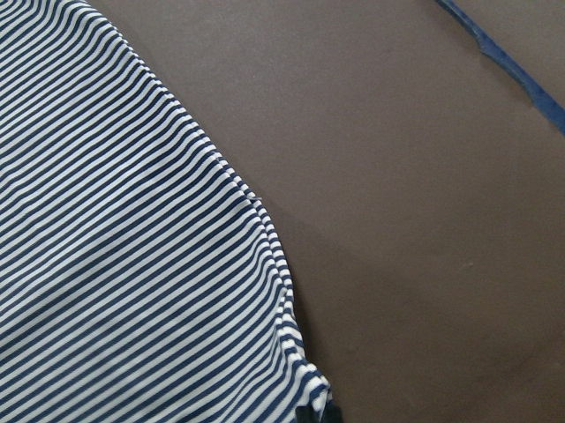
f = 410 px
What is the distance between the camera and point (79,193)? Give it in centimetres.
25.0

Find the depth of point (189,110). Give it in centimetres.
24.9

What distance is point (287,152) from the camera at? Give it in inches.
9.3

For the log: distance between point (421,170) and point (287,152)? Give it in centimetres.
7.5

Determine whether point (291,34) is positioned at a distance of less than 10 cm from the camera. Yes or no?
no

